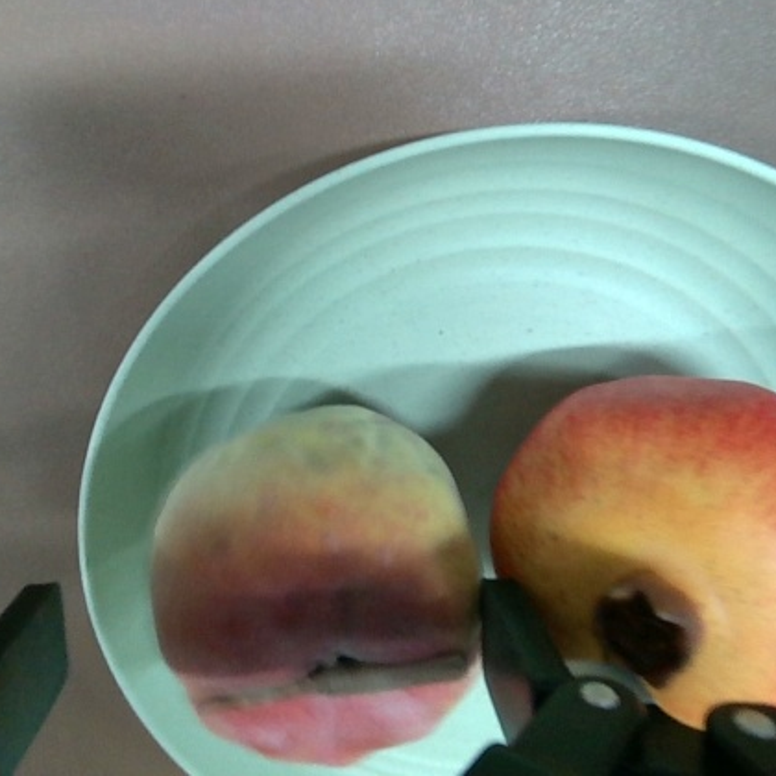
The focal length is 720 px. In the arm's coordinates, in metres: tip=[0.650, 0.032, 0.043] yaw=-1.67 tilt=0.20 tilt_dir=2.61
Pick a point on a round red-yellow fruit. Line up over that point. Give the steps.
Round red-yellow fruit: at (703, 536)
Where the gripper would land: (273, 595)
Offset right in the image ≈ 0.081 m
Offset up in the image ≈ 0.034 m
Image right, in the arm's axes = (cos(yaw), sin(yaw)) = (cos(-1.67), sin(-1.67)) = (-0.099, -0.995)
Image up, in the arm's axes = (-sin(yaw), cos(yaw)) = (0.995, -0.099)
Move = offset right × image right + offset up × image up = 0.081 × (-0.099, -0.995) + 0.034 × (0.995, -0.099) = (0.026, -0.084) m
New position = tip + move = (0.650, 0.032) + (0.026, -0.084) = (0.676, -0.052) m
Length of the move = √(0.026² + (-0.084)²) = 0.088 m
Lined up before the move (within 0.02 m)? 0.088 ≥ 0.02, so no
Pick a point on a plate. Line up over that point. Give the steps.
Plate: at (464, 278)
Where the gripper would land: (273, 595)
Offset right in the image ≈ 0.046 m
Offset up in the image ≈ 0.066 m
Image right, in the arm's axes = (cos(yaw), sin(yaw)) = (cos(-1.67), sin(-1.67)) = (-0.099, -0.995)
Image up, in the arm's axes = (-sin(yaw), cos(yaw)) = (0.995, -0.099)
Move = offset right × image right + offset up × image up = 0.046 × (-0.099, -0.995) + 0.066 × (0.995, -0.099) = (0.061, -0.052) m
New position = tip + move = (0.650, 0.032) + (0.061, -0.052) = (0.711, -0.020) m
Length of the move = √(0.061² + (-0.052)²) = 0.080 m
Lined up before the move (within 0.02 m)? 0.080 ≥ 0.02, so no
